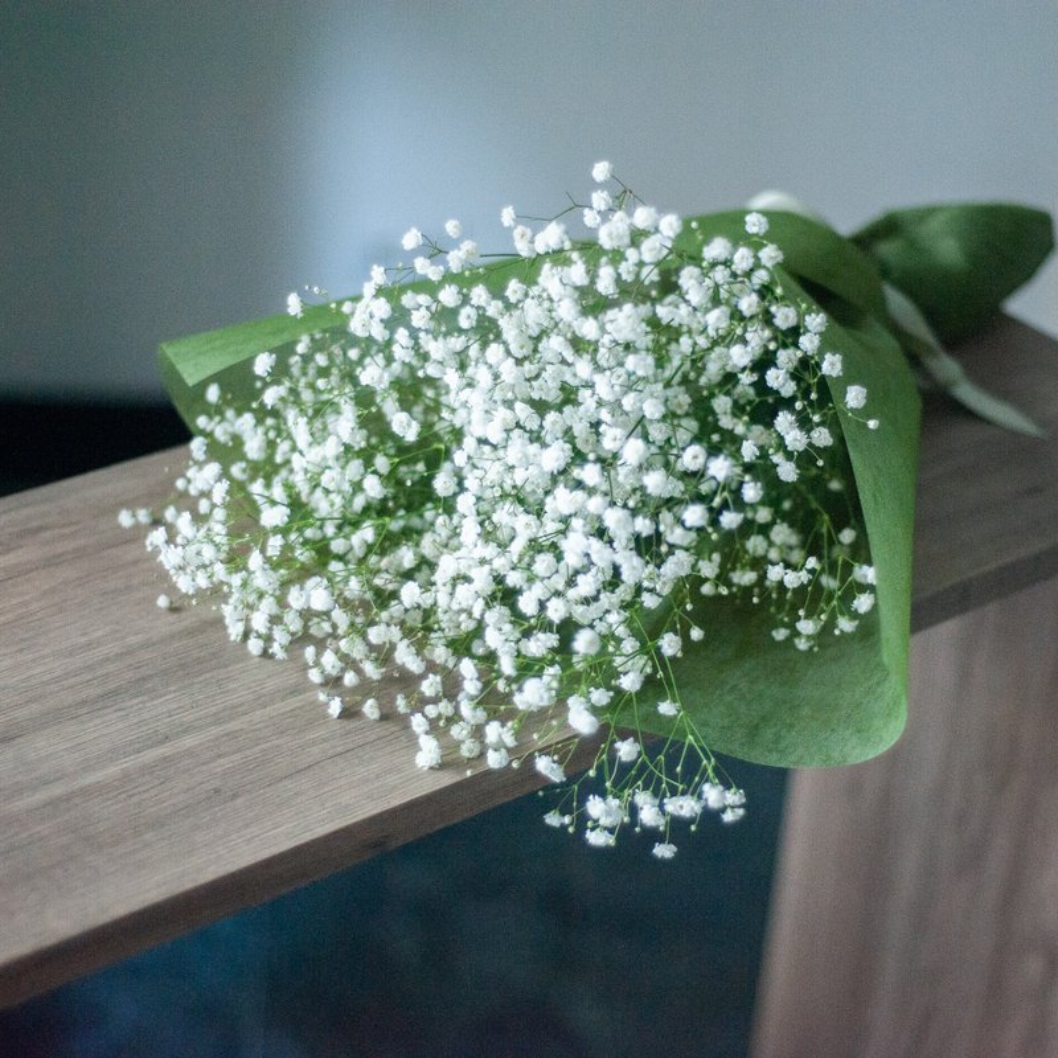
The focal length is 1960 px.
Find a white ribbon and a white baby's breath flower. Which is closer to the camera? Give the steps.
White ribbon: pixel (926, 336), depth ≈ 93.3 cm
White baby's breath flower: pixel (532, 496), depth ≈ 72.8 cm
Comparison: 72.8 < 93.3
Closer to the camera: white baby's breath flower
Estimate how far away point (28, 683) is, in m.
0.750
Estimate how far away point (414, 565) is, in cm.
77.7
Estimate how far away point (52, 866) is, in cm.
67.8
